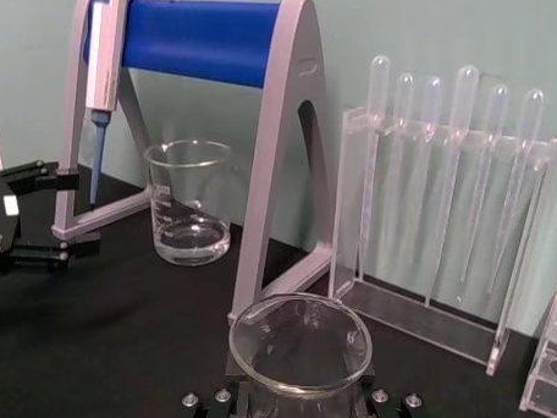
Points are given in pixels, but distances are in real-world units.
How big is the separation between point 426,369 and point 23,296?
1.227 feet

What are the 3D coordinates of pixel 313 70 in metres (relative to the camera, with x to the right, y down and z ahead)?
(0.029, -0.115, 0.397)

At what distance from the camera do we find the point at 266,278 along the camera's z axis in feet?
1.654

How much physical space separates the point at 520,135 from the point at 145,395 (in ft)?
1.068

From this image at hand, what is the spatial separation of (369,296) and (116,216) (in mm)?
339

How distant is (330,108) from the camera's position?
18.95 inches

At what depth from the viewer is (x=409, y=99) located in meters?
0.370

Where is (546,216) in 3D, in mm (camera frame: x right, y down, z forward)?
(218, 6, 389)

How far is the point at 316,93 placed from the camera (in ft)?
1.350

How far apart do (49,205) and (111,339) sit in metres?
0.319

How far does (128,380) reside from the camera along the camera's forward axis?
36.4 centimetres

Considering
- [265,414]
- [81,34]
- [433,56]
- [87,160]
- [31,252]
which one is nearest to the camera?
[265,414]

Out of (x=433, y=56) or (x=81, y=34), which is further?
(x=81, y=34)

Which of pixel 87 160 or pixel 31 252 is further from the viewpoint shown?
pixel 87 160

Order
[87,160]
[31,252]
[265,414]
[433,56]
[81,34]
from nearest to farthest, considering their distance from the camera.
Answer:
[265,414], [31,252], [433,56], [81,34], [87,160]

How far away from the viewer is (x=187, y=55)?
43.5 centimetres

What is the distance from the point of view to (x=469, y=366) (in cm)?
38.9

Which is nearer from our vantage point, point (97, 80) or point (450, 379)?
point (450, 379)

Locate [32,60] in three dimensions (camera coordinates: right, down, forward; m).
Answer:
(-0.412, -0.249, 0.796)

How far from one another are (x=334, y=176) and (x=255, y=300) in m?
0.147

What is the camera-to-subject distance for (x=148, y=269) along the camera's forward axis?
51.0cm

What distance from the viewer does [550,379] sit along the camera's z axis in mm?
346

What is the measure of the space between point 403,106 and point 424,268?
0.172m
